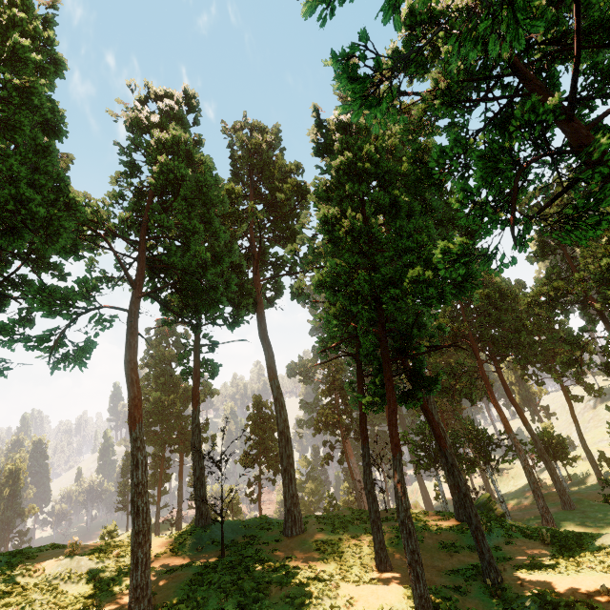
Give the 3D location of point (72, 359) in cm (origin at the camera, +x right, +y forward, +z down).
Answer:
(-1036, 1361, 245)

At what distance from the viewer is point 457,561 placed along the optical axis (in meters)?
16.8

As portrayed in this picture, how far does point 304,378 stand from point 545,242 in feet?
182

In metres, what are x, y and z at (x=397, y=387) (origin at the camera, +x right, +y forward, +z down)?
(4.80, 15.74, 4.26)

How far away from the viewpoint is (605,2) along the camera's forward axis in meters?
12.5

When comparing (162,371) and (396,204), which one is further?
(162,371)

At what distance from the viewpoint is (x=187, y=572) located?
1528cm

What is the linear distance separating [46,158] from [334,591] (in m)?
23.8

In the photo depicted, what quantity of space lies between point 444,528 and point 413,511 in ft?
34.2

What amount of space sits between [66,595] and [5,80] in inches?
858

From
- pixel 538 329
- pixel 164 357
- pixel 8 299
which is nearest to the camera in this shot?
pixel 8 299

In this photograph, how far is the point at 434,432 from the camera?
55.2 ft

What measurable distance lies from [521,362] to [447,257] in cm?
3680

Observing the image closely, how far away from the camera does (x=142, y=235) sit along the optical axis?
1805 cm

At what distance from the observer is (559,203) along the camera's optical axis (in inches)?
1435

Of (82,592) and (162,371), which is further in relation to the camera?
(162,371)

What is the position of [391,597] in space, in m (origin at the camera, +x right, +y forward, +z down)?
(3.72, 13.16, 12.61)

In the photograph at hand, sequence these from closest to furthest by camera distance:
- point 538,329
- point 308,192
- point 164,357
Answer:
point 308,192 < point 538,329 < point 164,357

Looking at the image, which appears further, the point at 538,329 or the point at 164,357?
the point at 164,357

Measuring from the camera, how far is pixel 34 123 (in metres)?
14.6

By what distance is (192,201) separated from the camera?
1917 cm

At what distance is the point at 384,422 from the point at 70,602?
216 ft

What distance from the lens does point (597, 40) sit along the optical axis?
38.1 ft
